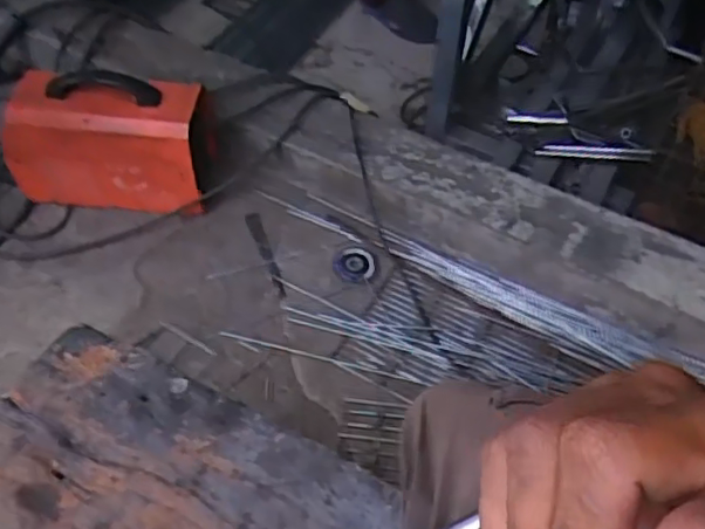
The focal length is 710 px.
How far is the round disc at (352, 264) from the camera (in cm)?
115.8
